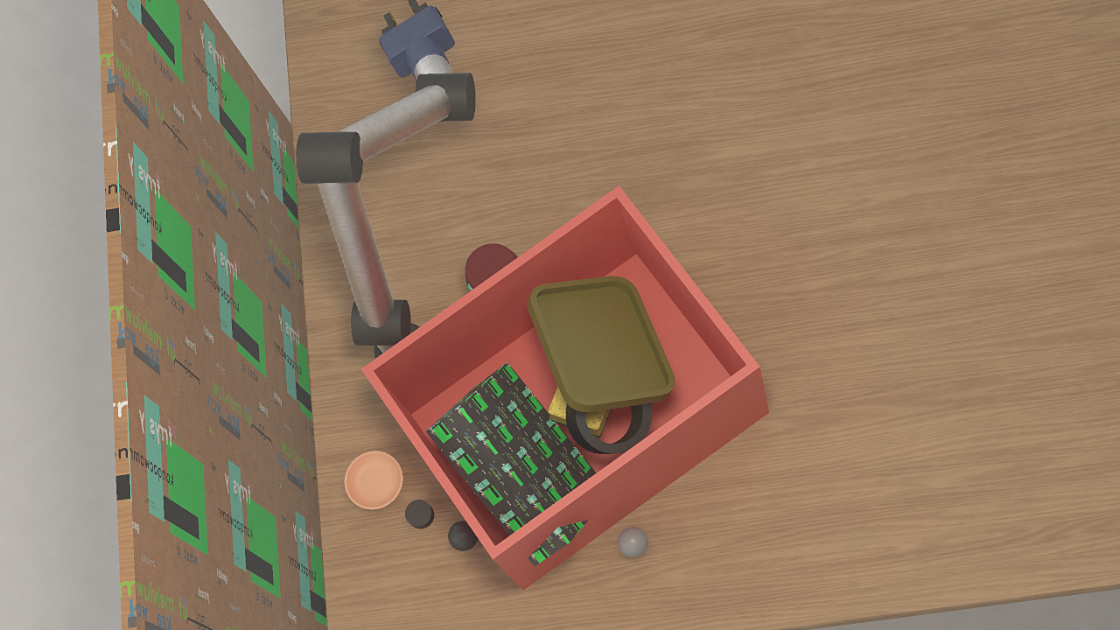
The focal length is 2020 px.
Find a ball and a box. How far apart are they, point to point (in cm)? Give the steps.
Ball: at (633, 542), depth: about 260.3 cm
Box: at (512, 455), depth: about 251.2 cm
Gap in the image plane: about 19.4 cm
Depth gap = 260.3 - 251.2 = 9.1 cm
Distance = sqrt(gap in the image plane^2 + depth gap^2) = sqrt(19.4^2 + 9.1^2) = 21.4 cm
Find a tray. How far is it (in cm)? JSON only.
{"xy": [600, 343], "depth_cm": 256.2}
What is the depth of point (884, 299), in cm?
269.1
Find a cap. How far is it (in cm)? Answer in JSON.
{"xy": [419, 514], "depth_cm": 267.9}
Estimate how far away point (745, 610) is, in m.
2.595
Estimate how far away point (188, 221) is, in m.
3.066
